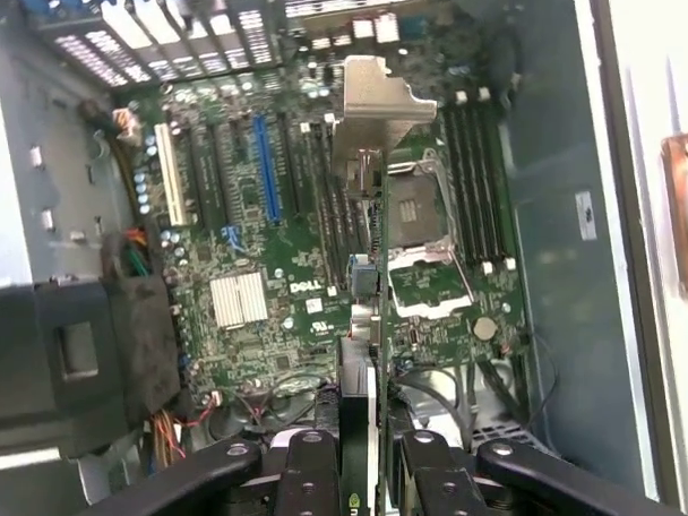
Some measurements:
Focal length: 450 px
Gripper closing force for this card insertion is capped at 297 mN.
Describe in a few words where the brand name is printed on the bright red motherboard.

The motherboard is green, not red.

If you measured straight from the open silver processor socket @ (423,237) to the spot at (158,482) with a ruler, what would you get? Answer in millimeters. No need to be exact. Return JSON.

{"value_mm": 333}

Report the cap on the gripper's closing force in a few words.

297 mN

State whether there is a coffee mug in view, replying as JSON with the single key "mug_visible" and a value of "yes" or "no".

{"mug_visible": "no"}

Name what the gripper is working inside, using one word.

Computer

